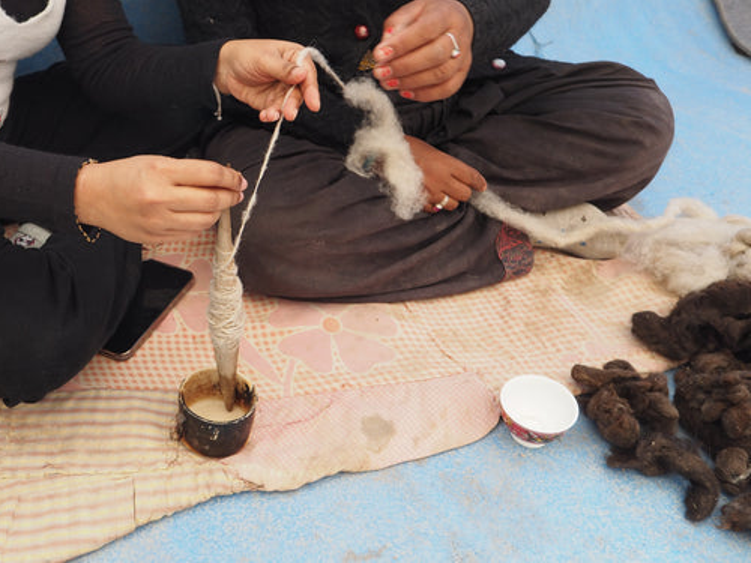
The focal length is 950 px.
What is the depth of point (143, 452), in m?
0.87
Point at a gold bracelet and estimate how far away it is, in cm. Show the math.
Location: (78, 224)
Edges: (84, 161), (89, 242)
Apparent size = √((89 - 84)² + (242 - 161)²) = 81 px
Physical size ≈ 6.7 cm
Depth = focal length × physical size / apparent size = 950 × 6.7 / 81 = 78.6 cm
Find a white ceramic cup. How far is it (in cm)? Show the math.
Location: (536, 409)
Edges: (500, 398), (574, 421)
Apparent size = √((574 - 500)² + (421 - 398)²) = 77 px
Physical size ≈ 7.4 cm
Depth = focal length × physical size / apparent size = 950 × 7.4 / 77 = 91.3 cm
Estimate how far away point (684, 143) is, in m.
1.39
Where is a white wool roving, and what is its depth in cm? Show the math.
Location: (380, 143)
Edges: (314, 48), (415, 213)
Apparent size = √((415 - 314)² + (213 - 48)²) = 193 px
Physical size ≈ 20.7 cm
Depth = focal length × physical size / apparent size = 950 × 20.7 / 193 = 101.9 cm
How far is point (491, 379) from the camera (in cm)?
96.5
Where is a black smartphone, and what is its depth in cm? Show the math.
Location: (147, 307)
Edges: (111, 358), (176, 267)
Apparent size = √((176 - 111)² + (358 - 267)²) = 112 px
Physical size ≈ 11.8 cm
Depth = focal length × physical size / apparent size = 950 × 11.8 / 112 = 100.1 cm
